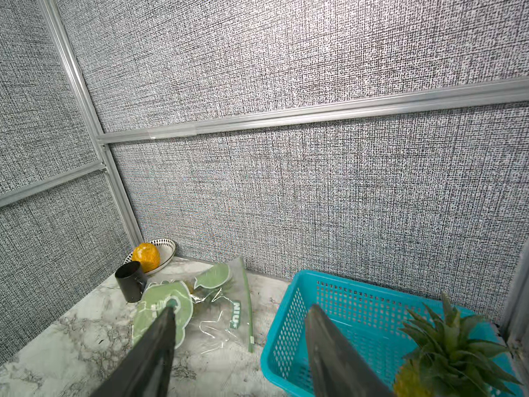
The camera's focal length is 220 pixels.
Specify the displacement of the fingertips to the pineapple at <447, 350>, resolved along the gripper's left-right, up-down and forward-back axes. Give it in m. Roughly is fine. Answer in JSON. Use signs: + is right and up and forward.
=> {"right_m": 0.26, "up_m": -0.20, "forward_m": 0.11}
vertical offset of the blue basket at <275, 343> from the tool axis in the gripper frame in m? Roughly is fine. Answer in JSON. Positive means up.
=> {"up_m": -0.36}
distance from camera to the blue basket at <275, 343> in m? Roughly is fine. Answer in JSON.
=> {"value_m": 0.44}
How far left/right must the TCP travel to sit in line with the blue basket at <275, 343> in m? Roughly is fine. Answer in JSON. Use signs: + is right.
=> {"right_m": 0.07}
